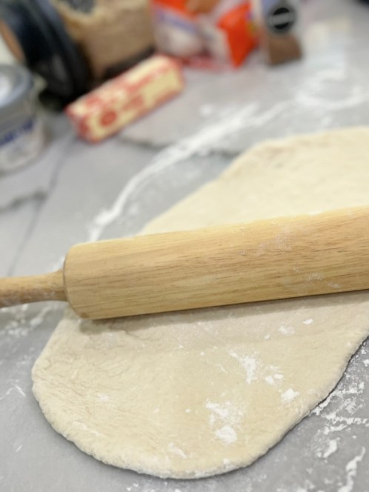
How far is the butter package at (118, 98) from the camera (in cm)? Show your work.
Edges: (74, 129), (180, 65)
Actual size ≈ 12.3 cm
Apparent size = √((180 − 74)² + (129 − 65)²) = 124 px
Focal length ≈ 600 px
Depth = focal length × actual size / apparent size = 600 × 12.3 / 124 = 59.5 cm
